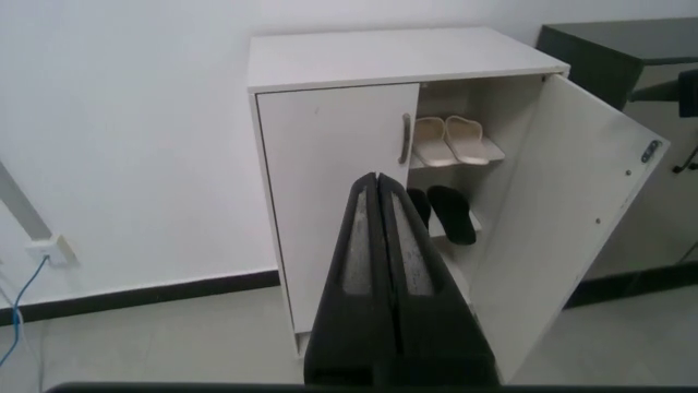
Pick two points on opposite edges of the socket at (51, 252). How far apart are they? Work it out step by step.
Real span ≈ 9.4 cm
Edges: (33, 258), (68, 248)
Span in the image = √((68 − 33)² + (258 − 248)²) = 36 px
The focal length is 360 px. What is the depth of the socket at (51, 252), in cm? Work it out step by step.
Distance = focal length × real span ÷ span in the image = 360 × 9.4 ÷ 36 = 94.0 cm
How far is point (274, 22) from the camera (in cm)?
72.0
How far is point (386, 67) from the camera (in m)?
0.559
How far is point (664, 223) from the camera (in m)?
0.991
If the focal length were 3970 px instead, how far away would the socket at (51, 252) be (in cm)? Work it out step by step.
Distance = focal length × real span ÷ span in the image = 3970 × 9.4 ÷ 36 = 1036.6 cm
